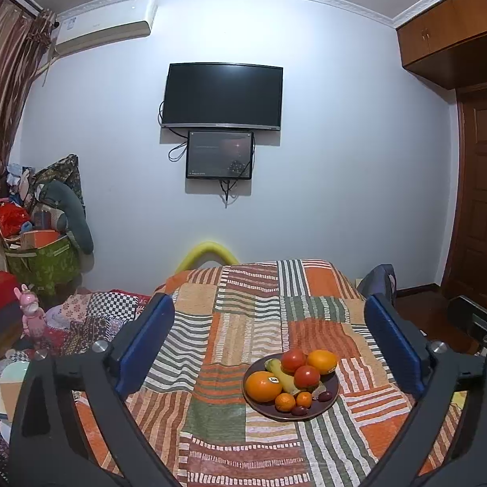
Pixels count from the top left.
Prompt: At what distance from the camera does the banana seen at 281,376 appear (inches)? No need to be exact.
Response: About 16 inches from the camera.

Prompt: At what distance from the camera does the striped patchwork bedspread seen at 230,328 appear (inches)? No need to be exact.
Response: About 24 inches from the camera.

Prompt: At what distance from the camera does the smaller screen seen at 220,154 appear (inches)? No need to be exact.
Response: About 54 inches from the camera.

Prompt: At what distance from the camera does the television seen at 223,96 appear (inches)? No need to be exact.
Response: About 51 inches from the camera.

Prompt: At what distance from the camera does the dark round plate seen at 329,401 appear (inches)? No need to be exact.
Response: About 14 inches from the camera.

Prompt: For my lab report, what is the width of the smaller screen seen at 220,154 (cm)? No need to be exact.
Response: It's about 40 centimetres across.

